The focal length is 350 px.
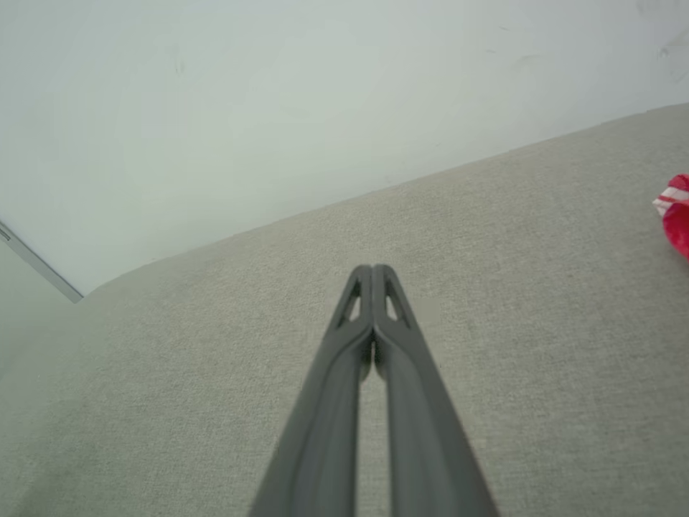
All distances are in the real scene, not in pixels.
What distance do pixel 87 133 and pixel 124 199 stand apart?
151 mm

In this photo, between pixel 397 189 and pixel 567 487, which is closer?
pixel 567 487

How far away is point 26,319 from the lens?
3.110 feet

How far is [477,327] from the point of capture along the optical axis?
0.240 m

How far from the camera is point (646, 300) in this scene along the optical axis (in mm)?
204

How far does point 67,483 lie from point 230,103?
0.580 meters

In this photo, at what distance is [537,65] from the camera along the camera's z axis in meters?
0.506

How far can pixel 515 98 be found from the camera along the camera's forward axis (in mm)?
538

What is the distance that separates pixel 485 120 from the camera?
1.867ft

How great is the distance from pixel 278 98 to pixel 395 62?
211mm

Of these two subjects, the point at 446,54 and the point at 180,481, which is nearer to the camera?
the point at 180,481

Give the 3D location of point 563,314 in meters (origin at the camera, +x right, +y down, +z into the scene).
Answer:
(0.145, 0.037, 0.221)

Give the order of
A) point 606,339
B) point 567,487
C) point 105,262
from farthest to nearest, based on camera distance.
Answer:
point 105,262 → point 606,339 → point 567,487

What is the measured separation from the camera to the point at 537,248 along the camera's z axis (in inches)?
10.74

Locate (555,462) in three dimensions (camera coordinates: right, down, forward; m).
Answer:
(0.108, 0.104, 0.168)

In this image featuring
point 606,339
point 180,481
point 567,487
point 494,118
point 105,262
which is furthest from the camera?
point 105,262

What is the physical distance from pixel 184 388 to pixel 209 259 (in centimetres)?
25.7

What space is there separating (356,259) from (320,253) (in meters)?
0.059

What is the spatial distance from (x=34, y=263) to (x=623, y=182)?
1299 mm

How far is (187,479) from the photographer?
0.255 meters

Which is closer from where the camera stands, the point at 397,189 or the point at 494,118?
the point at 397,189

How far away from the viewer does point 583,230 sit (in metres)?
0.267

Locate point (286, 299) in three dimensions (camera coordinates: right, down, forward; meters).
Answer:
(-0.058, 0.042, 0.361)
